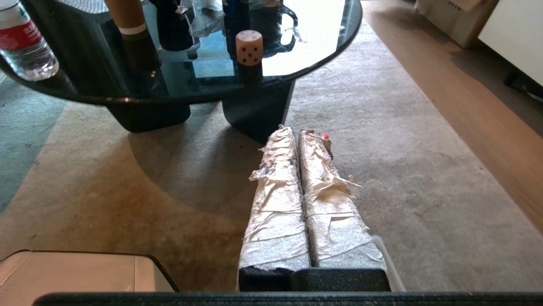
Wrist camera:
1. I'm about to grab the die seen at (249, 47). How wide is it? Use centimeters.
5 centimeters
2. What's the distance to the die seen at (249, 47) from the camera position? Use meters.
0.50 meters
